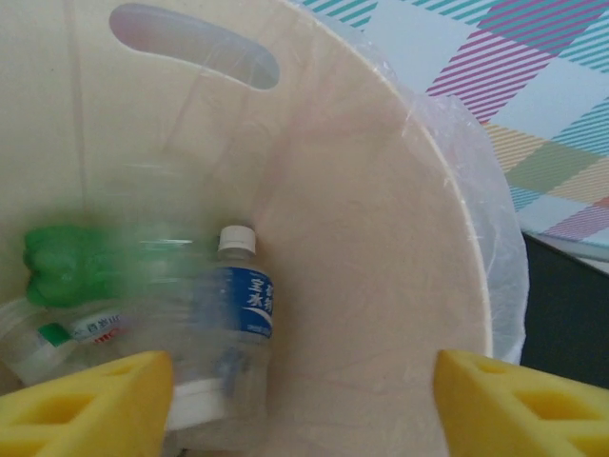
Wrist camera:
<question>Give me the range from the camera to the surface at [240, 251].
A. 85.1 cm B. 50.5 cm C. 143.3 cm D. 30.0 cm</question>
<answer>D</answer>
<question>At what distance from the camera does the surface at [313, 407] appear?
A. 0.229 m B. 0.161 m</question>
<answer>A</answer>
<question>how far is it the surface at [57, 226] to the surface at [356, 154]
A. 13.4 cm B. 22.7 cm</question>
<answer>B</answer>
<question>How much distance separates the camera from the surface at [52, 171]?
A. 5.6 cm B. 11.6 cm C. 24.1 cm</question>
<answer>C</answer>
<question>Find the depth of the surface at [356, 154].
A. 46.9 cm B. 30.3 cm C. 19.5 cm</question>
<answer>C</answer>
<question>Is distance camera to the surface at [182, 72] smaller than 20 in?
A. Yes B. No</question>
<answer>A</answer>
